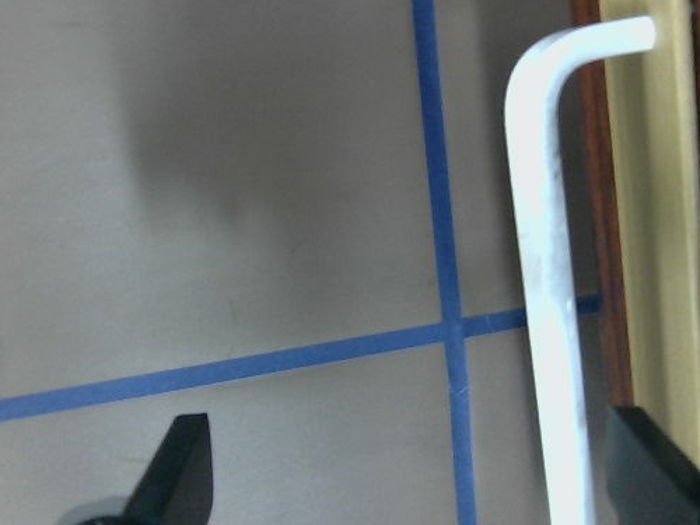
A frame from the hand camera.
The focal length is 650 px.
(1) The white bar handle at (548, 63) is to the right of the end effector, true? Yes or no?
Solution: Yes.
